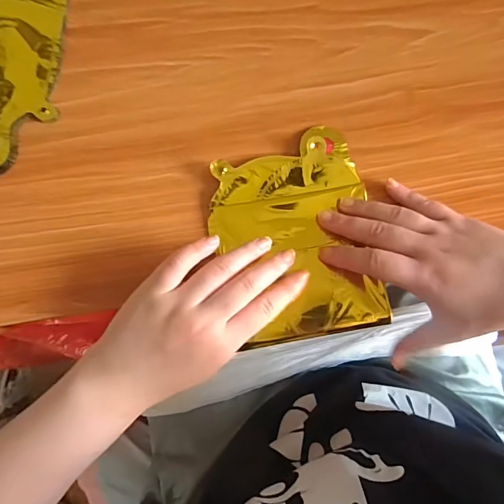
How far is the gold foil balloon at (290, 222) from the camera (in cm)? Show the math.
Opposite edges: (307, 129), (351, 330)
Real span ≈ 16.8 cm
Apparent span = √((351 - 307)² + (330 - 129)²) = 206 px
Focal length ≈ 410 px
Depth = focal length × real span / apparent span = 410 × 16.8 / 206 = 33.4 cm
